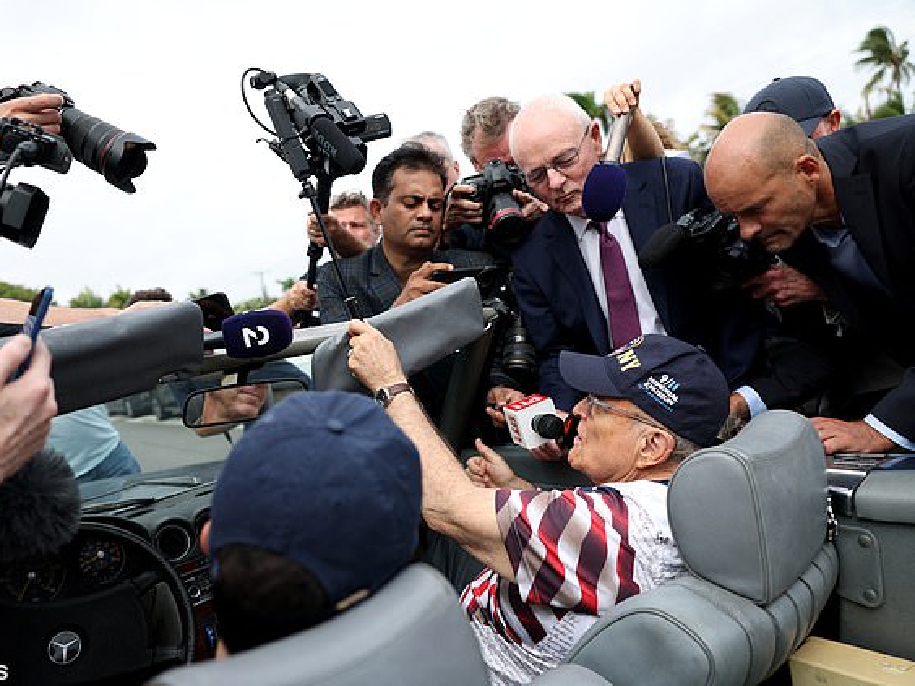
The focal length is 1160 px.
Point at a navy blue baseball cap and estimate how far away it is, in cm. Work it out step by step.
Pixel: (323, 492)
Endpoints: (226, 459), (417, 524)
Apparent size = sqrt((417 - 226)**2 + (524 - 459)**2) = 202 px
Real size ~ 18.8 cm
Depth = focal length * real size / apparent size = 1160 * 18.8 / 202 = 108.0 cm
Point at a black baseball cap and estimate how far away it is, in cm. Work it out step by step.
Pixel: (657, 383)
Endpoints: (562, 352), (729, 406)
Apparent size = sqrt((729 - 562)**2 + (406 - 352)**2) = 176 px
Real size ~ 24.3 cm
Depth = focal length * real size / apparent size = 1160 * 24.3 / 176 = 160.2 cm
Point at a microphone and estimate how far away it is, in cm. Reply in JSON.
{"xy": [23, 516], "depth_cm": 123.0}
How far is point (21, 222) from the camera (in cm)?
139.7
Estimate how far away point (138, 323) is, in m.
1.380
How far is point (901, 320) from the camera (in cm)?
191.8
